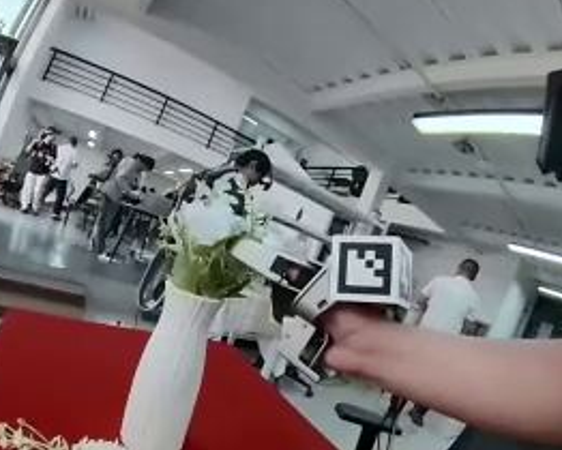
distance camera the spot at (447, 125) about 2.50 meters
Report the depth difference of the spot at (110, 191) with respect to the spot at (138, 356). about 3.27 meters
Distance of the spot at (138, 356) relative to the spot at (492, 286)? about 5.98 meters
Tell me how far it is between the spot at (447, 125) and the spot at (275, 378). about 2.54 meters
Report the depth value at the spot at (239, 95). about 9.01 meters
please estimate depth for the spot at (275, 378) about 2.52 meters
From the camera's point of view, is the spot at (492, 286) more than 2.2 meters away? yes
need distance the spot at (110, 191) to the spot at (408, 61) about 3.53 meters
